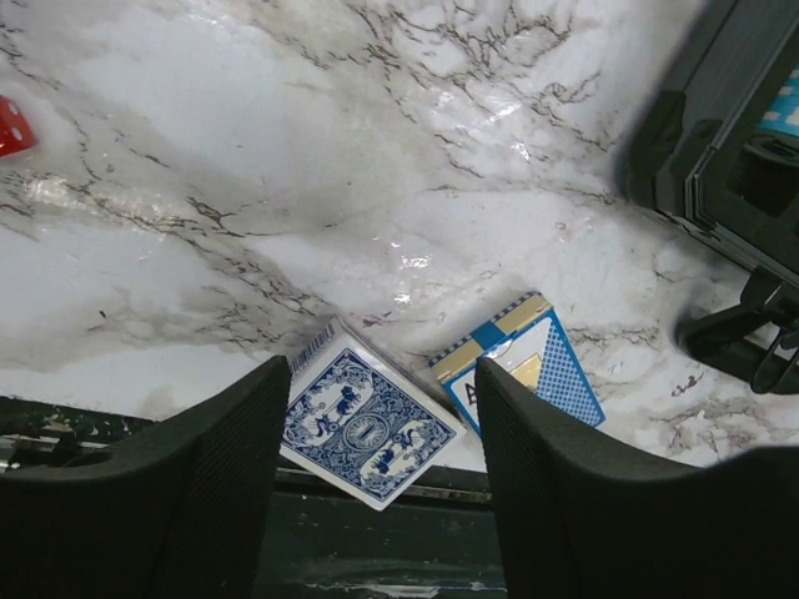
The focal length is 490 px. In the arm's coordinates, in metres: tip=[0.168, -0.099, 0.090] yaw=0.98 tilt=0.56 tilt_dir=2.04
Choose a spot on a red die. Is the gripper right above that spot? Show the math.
Red die: at (15, 142)
Where the gripper would land: (335, 282)
Error right in the picture ≈ -0.104 m
Error up in the picture ≈ 0.064 m
Picture right, in the arm's axes = (cos(yaw), sin(yaw)) = (cos(0.98), sin(0.98)) = (0.557, 0.830)
Picture up, in the arm's axes = (-sin(yaw), cos(yaw)) = (-0.830, 0.557)
Move = error right * picture right + error up * picture up = -0.104 * (0.557, 0.830) + 0.064 * (-0.830, 0.557) = (-0.111, -0.051) m
Target = tip + move = (0.168, -0.099) + (-0.111, -0.051) = (0.057, -0.150) m
Length of the move = sqrt((-0.111)^2 + (-0.051)^2) = 0.122 m
Lined up (within 0.02 m)? 0.122 >= 0.02, so no
